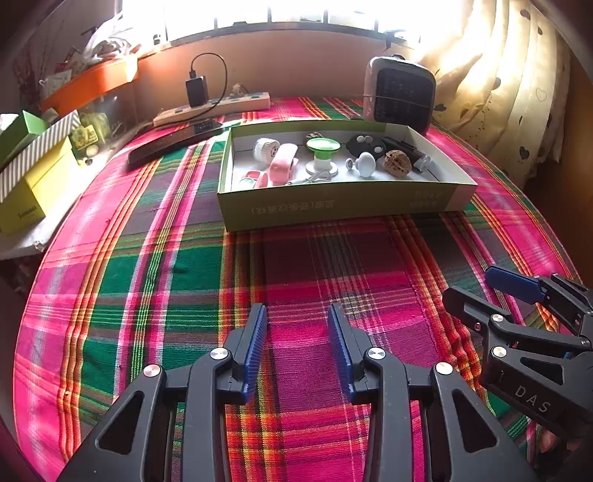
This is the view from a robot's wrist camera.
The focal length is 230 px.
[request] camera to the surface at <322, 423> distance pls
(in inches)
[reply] 3.5 inches.
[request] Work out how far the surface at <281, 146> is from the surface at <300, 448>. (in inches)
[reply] 9.3 inches.
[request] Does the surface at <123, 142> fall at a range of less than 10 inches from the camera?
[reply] No.
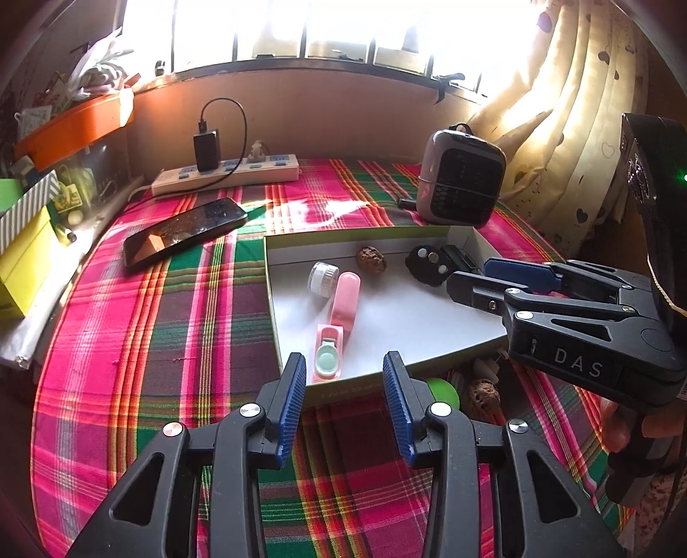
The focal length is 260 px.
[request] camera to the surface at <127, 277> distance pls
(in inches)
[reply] 8.5 inches.
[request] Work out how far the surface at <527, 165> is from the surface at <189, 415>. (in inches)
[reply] 31.9 inches.
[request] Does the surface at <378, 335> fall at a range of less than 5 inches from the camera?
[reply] No.
